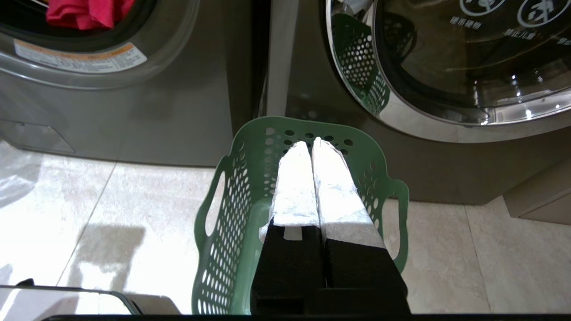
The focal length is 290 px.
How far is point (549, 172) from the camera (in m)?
0.721
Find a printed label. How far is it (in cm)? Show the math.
Location: (116, 60)
Endpoints: (18, 55), (146, 59)
Size in the image = √((146 - 18)² + (59 - 55)²) = 128 px
Real size ≈ 24.8 cm
Distance = focal length · real size / size in the image = 290 · 24.8 / 128 = 56.2 cm
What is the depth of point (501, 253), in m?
0.772
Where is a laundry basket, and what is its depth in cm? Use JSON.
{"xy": [225, 300], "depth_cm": 55.4}
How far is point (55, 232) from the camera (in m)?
0.691
